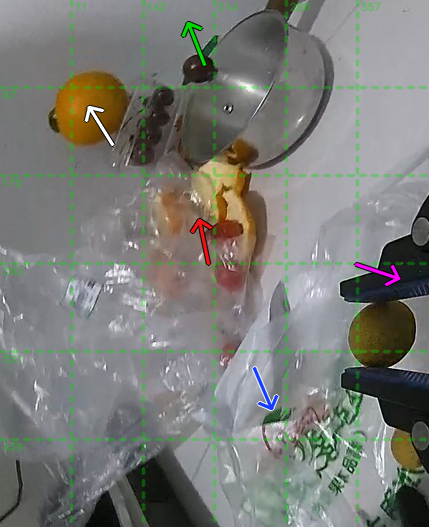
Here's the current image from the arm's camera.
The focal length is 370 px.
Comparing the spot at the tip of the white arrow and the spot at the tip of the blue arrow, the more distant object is the spot at the tip of the white arrow.
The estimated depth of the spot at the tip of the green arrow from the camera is 53.5 cm.
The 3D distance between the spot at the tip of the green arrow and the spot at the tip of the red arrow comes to 40.9 cm.
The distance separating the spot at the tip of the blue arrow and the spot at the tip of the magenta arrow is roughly 17.0 cm.
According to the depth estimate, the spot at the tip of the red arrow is 37.5 cm from the camera.
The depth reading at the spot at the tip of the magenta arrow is 8.2 cm.
